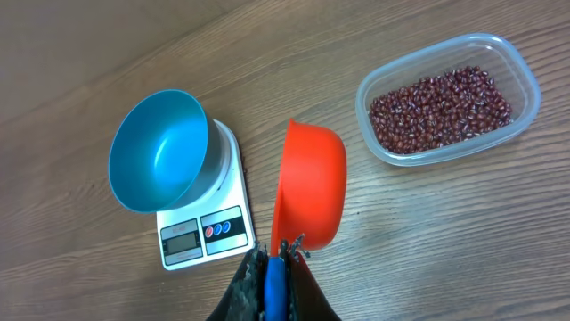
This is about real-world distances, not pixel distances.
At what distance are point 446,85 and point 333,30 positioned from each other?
7.81 inches

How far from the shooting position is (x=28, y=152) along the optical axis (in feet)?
2.185

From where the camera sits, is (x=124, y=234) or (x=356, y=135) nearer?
(x=356, y=135)

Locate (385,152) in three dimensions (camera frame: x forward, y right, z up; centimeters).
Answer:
(29.5, 10.5, 0.7)

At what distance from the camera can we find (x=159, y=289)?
0.435 meters

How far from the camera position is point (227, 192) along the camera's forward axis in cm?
41.0

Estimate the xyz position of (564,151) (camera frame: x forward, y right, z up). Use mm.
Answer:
(300, 295, 8)

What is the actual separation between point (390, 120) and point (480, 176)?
0.384 ft

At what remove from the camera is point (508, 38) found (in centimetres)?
35.0

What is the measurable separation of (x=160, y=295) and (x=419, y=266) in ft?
1.192

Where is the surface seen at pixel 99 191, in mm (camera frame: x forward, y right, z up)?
(542, -346, -61)

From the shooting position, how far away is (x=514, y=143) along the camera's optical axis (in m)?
0.318

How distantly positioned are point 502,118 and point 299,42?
0.300 meters

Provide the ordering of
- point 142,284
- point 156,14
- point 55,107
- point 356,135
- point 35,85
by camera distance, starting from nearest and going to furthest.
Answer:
point 356,135 < point 142,284 < point 156,14 < point 35,85 < point 55,107

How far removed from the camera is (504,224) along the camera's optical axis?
30.2 cm

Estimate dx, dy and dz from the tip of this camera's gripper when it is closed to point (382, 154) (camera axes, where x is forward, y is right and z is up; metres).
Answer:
(0.204, 0.103, 0.039)

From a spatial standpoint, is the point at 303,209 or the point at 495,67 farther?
the point at 495,67

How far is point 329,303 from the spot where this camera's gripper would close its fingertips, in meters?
0.289

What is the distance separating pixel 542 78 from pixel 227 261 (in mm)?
449

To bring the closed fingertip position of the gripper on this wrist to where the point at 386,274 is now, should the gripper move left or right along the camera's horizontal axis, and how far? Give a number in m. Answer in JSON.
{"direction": "right", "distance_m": 0.120}

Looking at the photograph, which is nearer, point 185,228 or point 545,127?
point 545,127

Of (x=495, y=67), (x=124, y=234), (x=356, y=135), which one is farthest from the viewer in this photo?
(x=124, y=234)

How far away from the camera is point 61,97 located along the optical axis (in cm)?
67.9

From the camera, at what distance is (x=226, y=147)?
415 millimetres

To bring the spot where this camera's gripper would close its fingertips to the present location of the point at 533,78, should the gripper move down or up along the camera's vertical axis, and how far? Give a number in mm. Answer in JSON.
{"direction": "up", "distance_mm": 110}

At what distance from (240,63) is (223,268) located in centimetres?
33.3

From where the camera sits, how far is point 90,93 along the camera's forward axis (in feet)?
2.103
